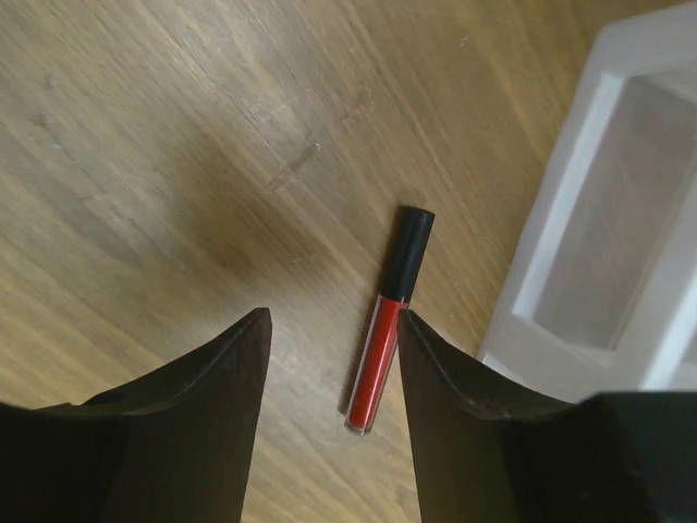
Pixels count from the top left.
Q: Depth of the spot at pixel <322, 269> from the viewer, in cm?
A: 17.5 cm
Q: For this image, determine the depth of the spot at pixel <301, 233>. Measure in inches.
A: 6.6 in
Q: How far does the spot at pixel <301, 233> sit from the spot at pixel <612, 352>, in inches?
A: 4.8 in
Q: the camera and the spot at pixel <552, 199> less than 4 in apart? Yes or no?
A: no
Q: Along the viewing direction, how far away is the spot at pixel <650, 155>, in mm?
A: 205 mm
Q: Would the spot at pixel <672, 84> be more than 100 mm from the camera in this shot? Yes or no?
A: yes
